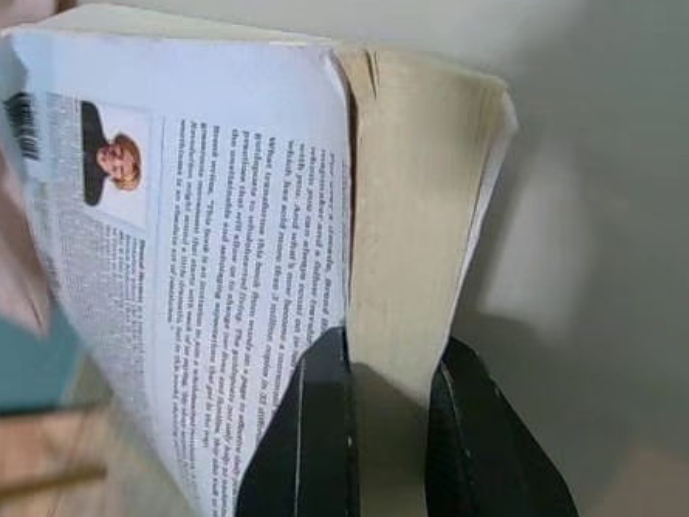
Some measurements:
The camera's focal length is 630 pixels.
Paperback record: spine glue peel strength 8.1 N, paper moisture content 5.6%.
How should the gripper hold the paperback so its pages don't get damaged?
It should grip both covers firmly but gently, keeping the book closed so the pages don't bend or tear.

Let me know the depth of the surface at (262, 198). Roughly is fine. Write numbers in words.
One hundred fourteen millimetres

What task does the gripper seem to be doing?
It seems to be grasping a book in order to pick it up or move it.

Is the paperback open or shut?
The paperback is shut.

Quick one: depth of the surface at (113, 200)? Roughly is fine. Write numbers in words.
One hundred fifty-five millimetres

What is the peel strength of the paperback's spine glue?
The spine glue's peel strength is 8.1 N.

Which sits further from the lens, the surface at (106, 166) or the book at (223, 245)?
The surface at (106, 166)

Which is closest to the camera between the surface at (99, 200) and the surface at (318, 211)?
The surface at (318, 211)

